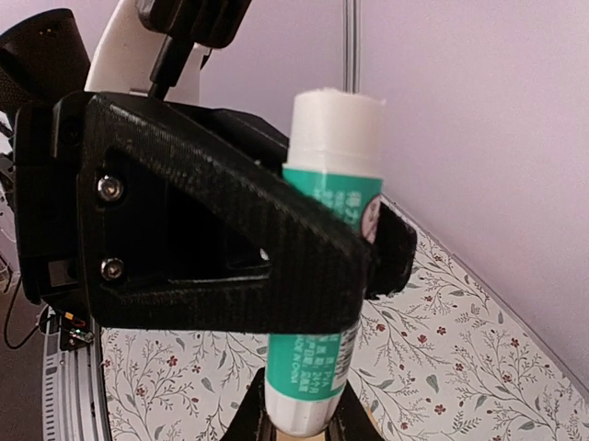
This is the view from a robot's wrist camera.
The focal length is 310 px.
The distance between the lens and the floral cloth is 42 cm.
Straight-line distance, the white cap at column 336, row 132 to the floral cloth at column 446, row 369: 50 cm.
